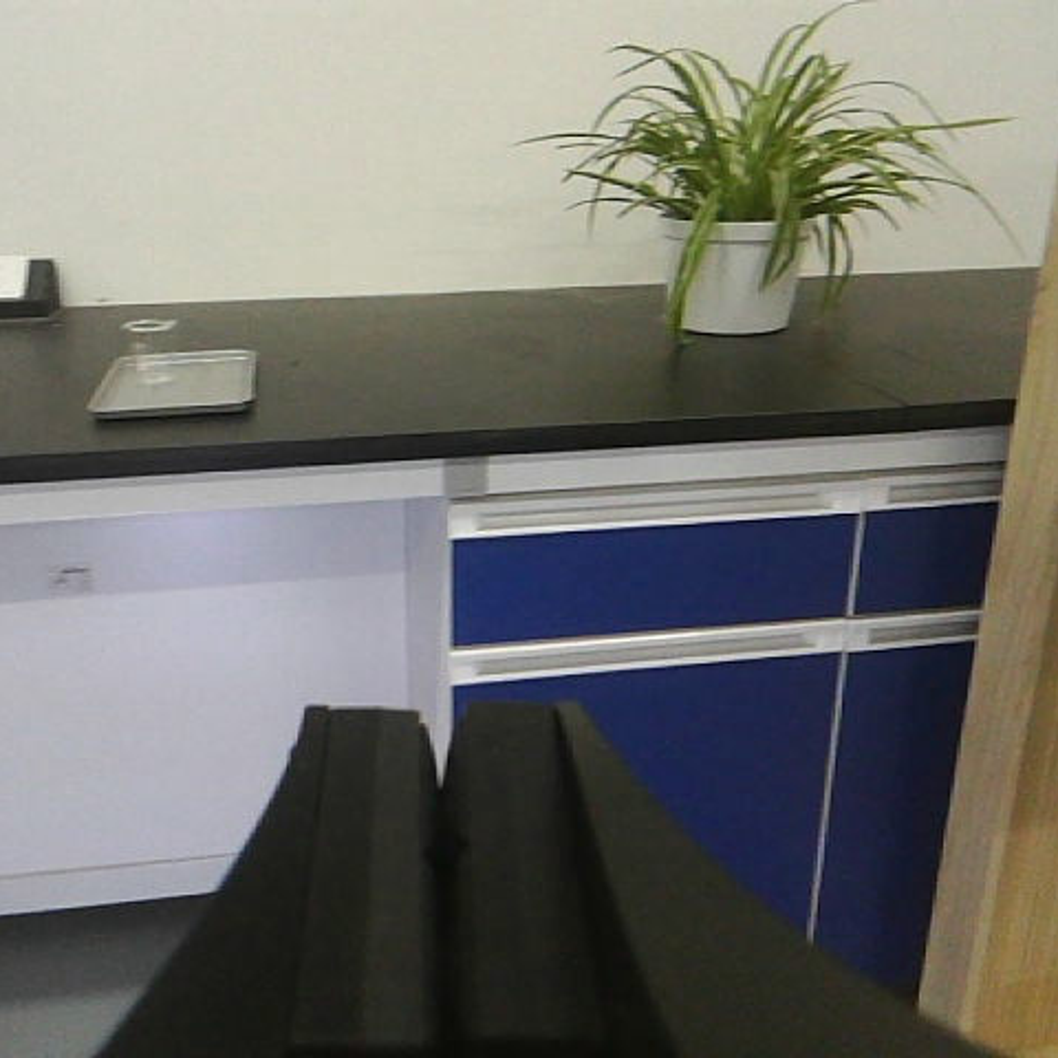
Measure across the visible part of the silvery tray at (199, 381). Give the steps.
True span ≈ 15.0 cm
Edge pixels: (98, 389), (255, 378)
Apparent span = sqrt((255 - 98)^2 + (389 - 378)^2) = 157 px
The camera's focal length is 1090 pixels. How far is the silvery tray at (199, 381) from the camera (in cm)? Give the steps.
Distance from the camera = focal length * true span / apparent span = 1090 * 15.0 / 157 = 104.1 cm
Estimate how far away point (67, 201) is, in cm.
153.5
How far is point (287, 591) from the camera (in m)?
1.369
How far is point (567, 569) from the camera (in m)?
1.020
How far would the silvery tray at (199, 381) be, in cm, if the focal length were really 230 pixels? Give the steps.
Distance from the camera = focal length * true span / apparent span = 230 * 15.0 / 157 = 22.0 cm
